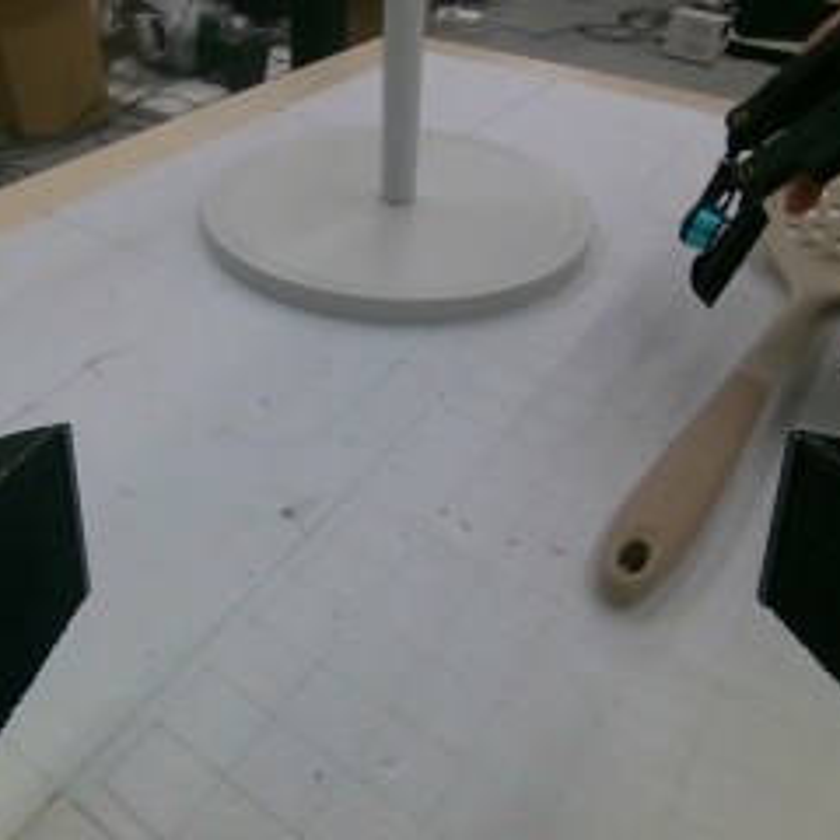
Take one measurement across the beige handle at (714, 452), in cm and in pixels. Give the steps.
Actual size ≈ 2.0 cm
Endpoints: (684, 429), (732, 465)
Size in the image = √((732 - 684)² + (465 - 429)²) = 60 px
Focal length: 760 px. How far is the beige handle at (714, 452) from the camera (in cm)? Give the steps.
Depth = focal length · actual size / size in the image = 760 · 2.0 / 60 = 25.3 cm
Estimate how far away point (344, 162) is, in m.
0.449
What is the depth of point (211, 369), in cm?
32.1
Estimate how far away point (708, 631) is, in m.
0.229
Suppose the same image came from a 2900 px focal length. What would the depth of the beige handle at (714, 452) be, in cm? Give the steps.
Depth = focal length · actual size / size in the image = 2900 · 2.0 / 60 = 96.7 cm
